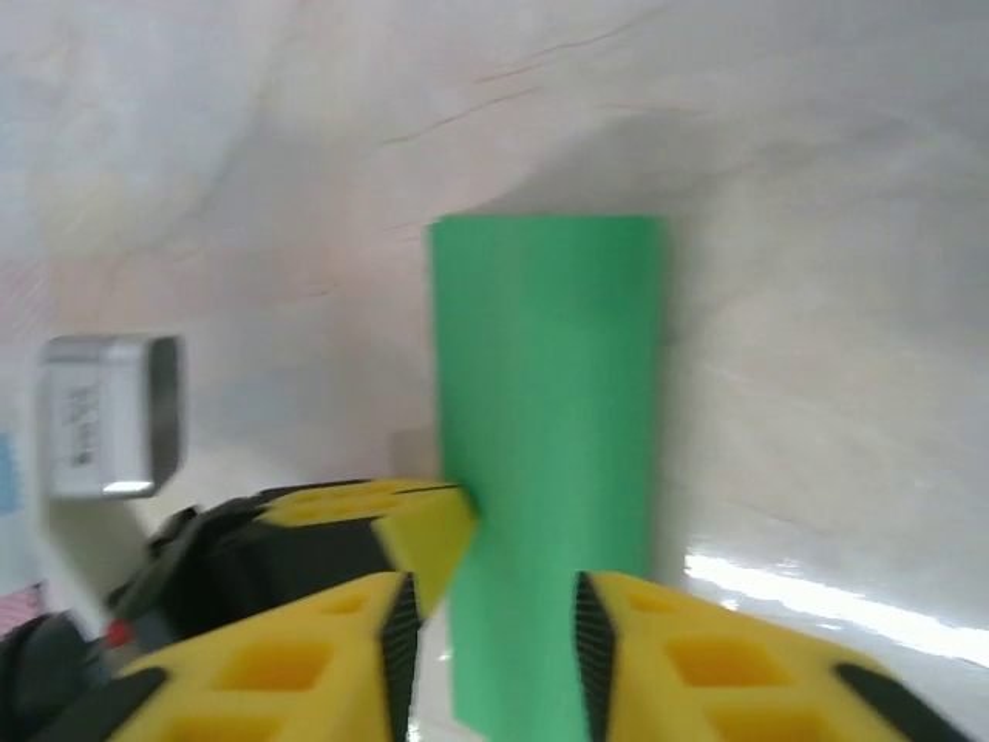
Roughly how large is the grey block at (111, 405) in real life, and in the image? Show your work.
Actual span ≈ 4.2 cm
Endpoints: (111, 336), (111, 498)
Span in the image = 498 − 336 = 162 px
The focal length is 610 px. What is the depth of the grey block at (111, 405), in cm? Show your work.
Distance = focal length × actual span / span in the image = 610 × 4.2 / 162 = 15.8 cm
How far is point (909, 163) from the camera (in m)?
0.115
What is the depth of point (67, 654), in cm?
16.0
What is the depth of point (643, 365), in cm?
15.7
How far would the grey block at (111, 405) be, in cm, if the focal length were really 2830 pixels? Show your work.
Distance = focal length × actual span / span in the image = 2830 × 4.2 / 162 = 73.4 cm
